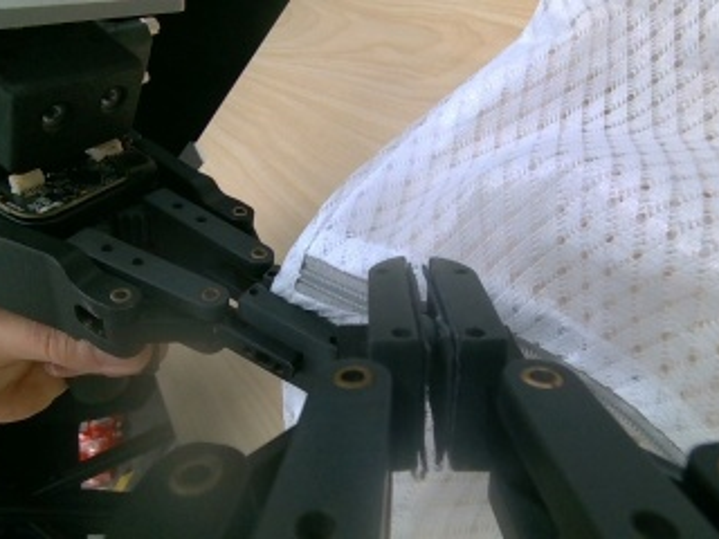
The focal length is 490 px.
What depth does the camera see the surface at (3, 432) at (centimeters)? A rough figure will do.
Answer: roughly 138 cm
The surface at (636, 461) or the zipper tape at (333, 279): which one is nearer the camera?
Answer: the surface at (636, 461)
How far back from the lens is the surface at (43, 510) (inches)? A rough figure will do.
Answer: roughly 48 in
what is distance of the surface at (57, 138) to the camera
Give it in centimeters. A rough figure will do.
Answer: roughly 12 cm
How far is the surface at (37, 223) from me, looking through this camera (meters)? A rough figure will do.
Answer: roughly 0.11 m
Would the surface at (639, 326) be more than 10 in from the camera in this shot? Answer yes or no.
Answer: no
